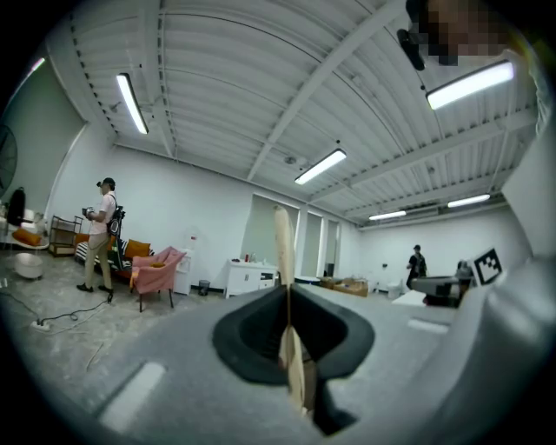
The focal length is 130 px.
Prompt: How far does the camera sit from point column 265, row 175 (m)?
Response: Roughly 2.97 m.

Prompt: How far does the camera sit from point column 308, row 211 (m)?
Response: Roughly 4.03 m.

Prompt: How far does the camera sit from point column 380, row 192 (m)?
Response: Roughly 2.79 m.

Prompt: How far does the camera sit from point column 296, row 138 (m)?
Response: Roughly 1.82 m.

